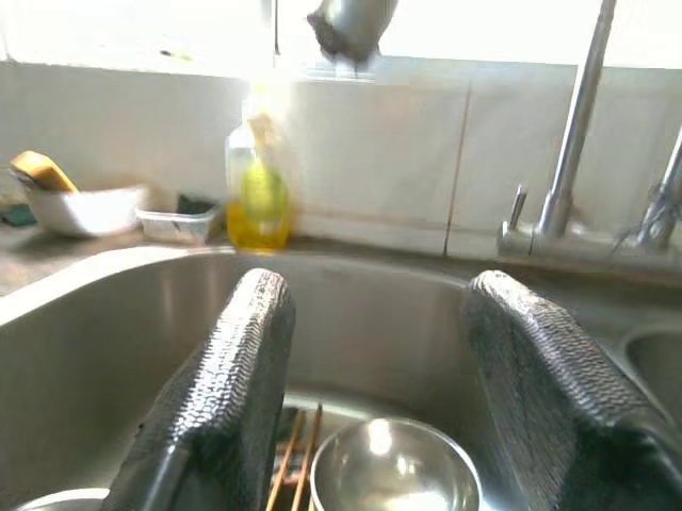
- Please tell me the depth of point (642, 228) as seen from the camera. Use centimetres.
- 36.1 cm
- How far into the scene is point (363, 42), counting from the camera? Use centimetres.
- 24.9 cm
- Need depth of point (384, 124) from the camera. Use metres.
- 0.474 m
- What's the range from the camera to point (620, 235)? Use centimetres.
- 36.4 cm
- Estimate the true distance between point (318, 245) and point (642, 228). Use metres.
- 0.318 m
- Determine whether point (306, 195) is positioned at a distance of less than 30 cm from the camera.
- no
